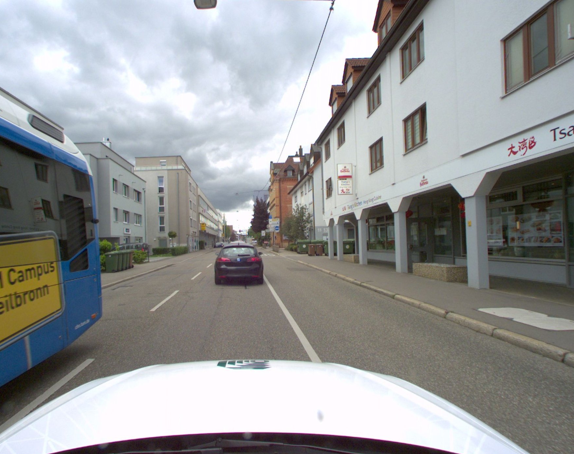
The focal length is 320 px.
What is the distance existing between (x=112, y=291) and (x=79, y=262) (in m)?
1.16

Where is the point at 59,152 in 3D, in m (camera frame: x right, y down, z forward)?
(-3.00, -0.97, 3.81)

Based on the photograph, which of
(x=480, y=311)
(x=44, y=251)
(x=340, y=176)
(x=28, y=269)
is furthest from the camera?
(x=340, y=176)

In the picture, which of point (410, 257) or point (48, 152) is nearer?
point (48, 152)

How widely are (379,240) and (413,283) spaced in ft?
48.7

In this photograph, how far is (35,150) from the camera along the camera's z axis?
10.8ft

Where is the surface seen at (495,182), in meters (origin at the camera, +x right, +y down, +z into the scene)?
(6.48, -1.36, 11.31)

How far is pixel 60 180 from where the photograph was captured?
397cm

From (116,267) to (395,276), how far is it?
9.82 m

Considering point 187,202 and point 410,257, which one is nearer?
point 410,257

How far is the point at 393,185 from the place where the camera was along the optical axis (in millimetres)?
14004

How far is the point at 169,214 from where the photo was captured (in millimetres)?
42982

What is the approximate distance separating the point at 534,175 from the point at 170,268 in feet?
57.1

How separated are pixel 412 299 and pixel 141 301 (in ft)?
22.2

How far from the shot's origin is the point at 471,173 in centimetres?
950

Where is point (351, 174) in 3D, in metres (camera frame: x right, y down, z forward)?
(3.35, -2.78, 18.18)

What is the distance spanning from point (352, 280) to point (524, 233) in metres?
5.42

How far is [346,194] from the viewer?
18112mm

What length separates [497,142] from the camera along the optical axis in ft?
28.2

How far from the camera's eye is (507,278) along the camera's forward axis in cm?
1159

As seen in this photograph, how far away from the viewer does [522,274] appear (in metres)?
11.1

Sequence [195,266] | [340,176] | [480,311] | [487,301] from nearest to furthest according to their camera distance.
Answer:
1. [480,311]
2. [487,301]
3. [340,176]
4. [195,266]

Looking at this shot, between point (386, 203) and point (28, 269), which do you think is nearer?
point (28, 269)
